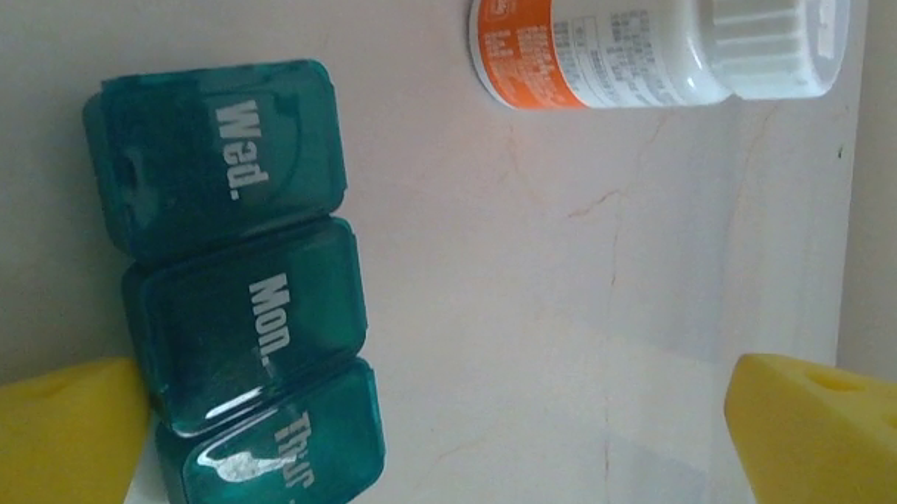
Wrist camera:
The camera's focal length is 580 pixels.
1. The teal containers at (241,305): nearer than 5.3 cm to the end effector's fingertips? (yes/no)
Yes.
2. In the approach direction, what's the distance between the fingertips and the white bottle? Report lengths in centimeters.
Something like 5.7 cm.
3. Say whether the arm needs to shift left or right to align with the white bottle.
Right for the white bottle.
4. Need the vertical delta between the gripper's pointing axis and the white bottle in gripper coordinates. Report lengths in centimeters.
Around 4.9 cm up, I think.
